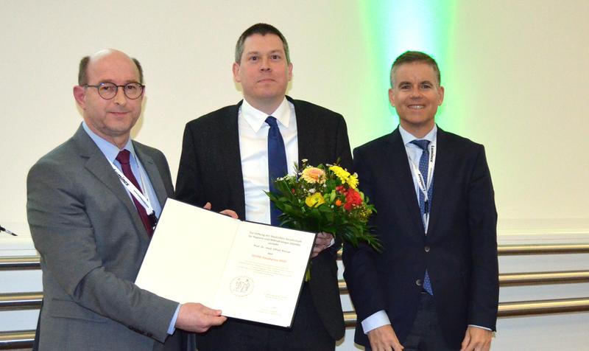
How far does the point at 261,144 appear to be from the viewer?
2.85m

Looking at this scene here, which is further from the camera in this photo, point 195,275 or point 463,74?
point 463,74

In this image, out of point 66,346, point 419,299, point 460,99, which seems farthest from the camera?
point 460,99

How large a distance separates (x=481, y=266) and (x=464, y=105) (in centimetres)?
215

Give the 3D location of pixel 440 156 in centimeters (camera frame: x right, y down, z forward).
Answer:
(68, -9, 297)

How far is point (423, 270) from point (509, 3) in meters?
2.87

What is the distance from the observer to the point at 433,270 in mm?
2803

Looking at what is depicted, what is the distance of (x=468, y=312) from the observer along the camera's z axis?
2.83 m

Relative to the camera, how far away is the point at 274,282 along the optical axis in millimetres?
2340

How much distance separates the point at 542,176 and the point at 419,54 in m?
2.22

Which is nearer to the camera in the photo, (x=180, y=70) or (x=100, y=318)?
(x=100, y=318)

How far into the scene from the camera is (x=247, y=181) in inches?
110

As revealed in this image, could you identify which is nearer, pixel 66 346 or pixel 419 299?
pixel 66 346

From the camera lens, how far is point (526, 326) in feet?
14.9

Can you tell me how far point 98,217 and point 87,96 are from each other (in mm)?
486

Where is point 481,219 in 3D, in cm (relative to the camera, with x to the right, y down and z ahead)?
(84, 20, 287)

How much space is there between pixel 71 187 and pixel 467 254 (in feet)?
5.67

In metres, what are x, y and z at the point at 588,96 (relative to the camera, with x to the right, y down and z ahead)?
(2.30, -0.62, 5.00)

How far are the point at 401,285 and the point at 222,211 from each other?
2.80ft

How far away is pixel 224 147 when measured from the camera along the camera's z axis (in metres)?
2.83

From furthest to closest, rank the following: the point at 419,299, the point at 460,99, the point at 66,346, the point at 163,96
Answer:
1. the point at 460,99
2. the point at 163,96
3. the point at 419,299
4. the point at 66,346

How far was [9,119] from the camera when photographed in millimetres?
3691

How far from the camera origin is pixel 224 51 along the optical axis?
4.09 metres
